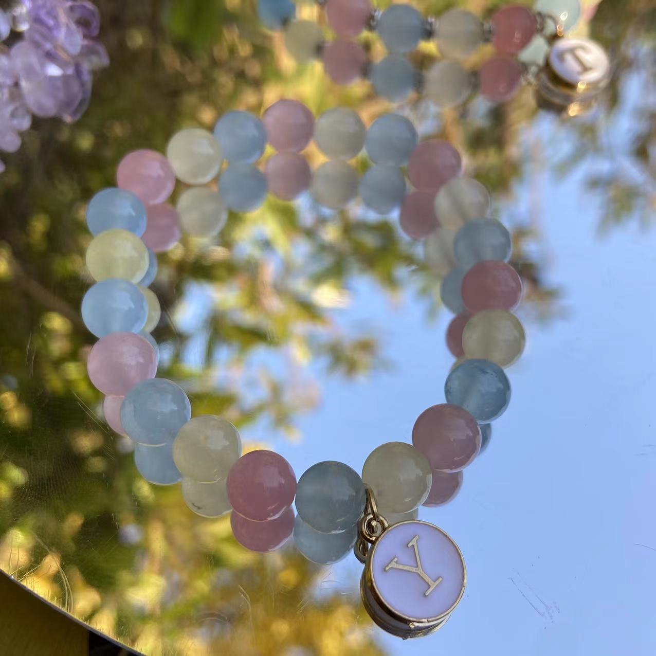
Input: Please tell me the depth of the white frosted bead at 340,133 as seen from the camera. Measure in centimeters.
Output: 17.2 centimeters.
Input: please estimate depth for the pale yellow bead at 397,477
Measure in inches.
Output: 5.5 inches.
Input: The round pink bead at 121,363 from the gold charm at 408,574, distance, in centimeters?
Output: 4.4 centimeters.
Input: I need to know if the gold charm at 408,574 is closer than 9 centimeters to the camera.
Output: No.
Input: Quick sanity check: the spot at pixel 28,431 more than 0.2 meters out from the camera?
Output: No.
